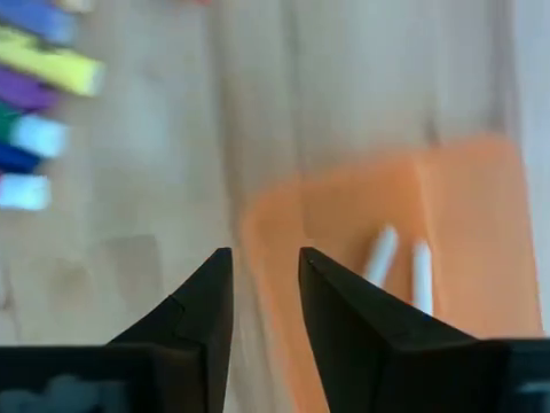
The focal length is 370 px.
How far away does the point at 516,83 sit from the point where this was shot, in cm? 24.3
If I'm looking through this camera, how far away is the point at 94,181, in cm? 20.0
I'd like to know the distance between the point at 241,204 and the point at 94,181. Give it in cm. 8.4
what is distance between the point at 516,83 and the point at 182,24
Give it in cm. 20.3
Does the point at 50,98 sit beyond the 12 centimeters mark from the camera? yes
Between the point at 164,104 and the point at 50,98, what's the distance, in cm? 5.9
